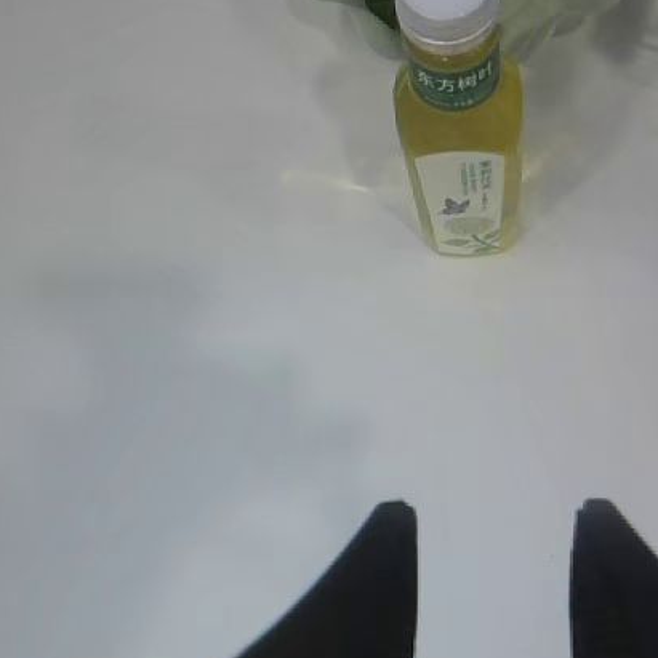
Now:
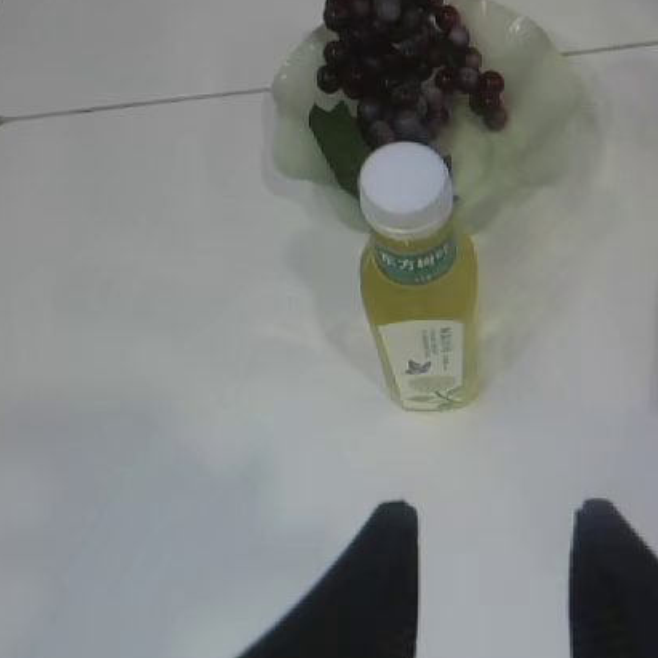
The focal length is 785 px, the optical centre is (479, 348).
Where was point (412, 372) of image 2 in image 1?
[448, 212]
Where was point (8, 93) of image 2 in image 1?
out of view
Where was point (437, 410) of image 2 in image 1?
[474, 256]
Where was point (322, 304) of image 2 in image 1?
[353, 142]
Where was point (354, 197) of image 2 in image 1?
[388, 24]
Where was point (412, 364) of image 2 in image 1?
[449, 202]
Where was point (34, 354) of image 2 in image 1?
[58, 188]
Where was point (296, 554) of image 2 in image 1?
[330, 397]
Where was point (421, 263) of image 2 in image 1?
[462, 84]
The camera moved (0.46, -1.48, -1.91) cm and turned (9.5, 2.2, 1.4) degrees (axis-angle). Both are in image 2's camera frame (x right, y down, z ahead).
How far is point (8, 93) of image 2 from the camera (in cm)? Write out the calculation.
In image 1: out of view, so can't triangulate
Depth ~ 63.0 cm
